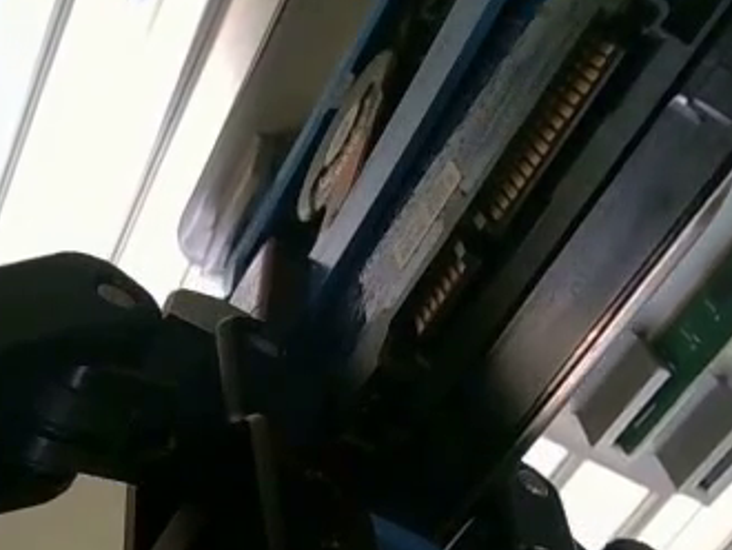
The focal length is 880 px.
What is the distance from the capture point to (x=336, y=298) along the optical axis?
143 mm

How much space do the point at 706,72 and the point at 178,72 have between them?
191 mm

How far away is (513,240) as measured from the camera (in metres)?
0.11

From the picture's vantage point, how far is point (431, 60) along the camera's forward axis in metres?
0.15

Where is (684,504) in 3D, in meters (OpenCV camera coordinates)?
(0.121, 0.088, 0.333)

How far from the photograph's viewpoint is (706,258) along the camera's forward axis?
11.15 inches

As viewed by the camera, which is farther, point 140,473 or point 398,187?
point 398,187

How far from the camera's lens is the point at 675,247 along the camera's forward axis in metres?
0.10

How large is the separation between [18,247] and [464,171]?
208 millimetres

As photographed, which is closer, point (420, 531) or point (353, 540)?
point (353, 540)

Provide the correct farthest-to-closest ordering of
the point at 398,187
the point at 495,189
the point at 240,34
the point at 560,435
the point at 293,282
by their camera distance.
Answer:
the point at 560,435 > the point at 240,34 > the point at 293,282 > the point at 398,187 > the point at 495,189

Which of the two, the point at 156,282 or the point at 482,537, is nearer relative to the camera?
the point at 482,537

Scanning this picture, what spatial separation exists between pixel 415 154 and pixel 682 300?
0.17 meters

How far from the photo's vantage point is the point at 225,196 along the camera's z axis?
0.27 m

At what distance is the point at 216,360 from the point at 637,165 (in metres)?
0.06

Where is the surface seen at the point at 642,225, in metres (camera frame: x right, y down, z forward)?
(0.032, -0.006, 0.104)

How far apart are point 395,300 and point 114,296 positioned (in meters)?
0.04

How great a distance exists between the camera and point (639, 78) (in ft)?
0.34

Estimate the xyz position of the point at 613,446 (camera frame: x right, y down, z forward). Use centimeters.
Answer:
(8.2, 5.7, 29.1)

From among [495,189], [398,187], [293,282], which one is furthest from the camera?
[293,282]

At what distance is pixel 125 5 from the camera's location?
0.26 metres

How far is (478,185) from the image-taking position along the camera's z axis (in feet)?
0.38
